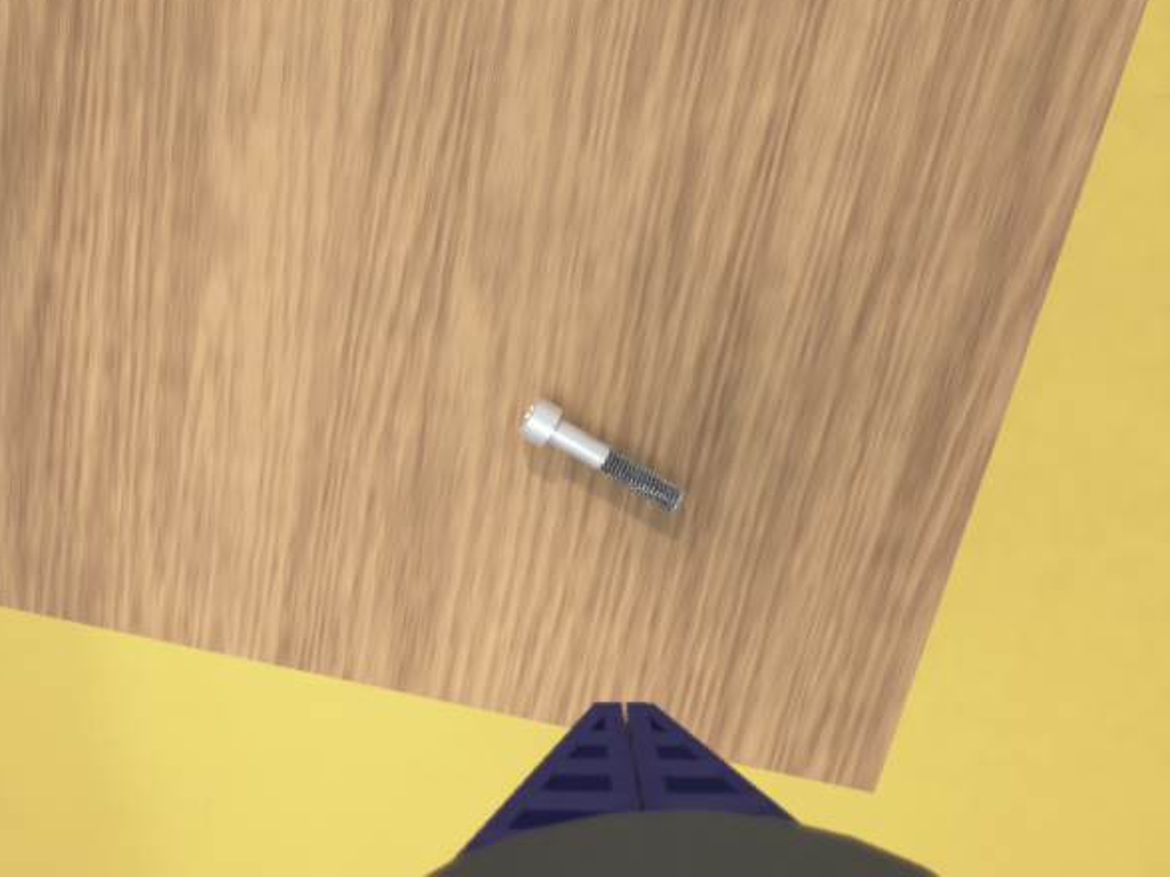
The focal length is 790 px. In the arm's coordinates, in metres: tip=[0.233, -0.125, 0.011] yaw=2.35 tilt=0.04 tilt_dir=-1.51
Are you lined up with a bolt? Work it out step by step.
Bolt: pixel (595, 454)
Spot straight below the gripper: (608, 500)
Offset right in the image: about -0.004 m
Offset up in the image: about 0.018 m
Image right, in the arm's axes = (cos(yaw), sin(yaw)) = (cos(2.35), sin(2.35)) = (-0.703, 0.711)
Image up, in the arm's axes = (-sin(yaw), cos(yaw)) = (-0.711, -0.703)
Move = offset right * image right + offset up * image up = -0.004 * (-0.703, 0.711) + 0.018 * (-0.711, -0.703) = (-0.010, -0.015) m
New position = tip + move = (0.233, -0.125) + (-0.010, -0.015) = (0.223, -0.140) m
Distance to move = sqrt((-0.010)^2 + (-0.015)^2) = 0.018 m
Lined up (within 0.02 m)? 0.018 < 0.02, so yes
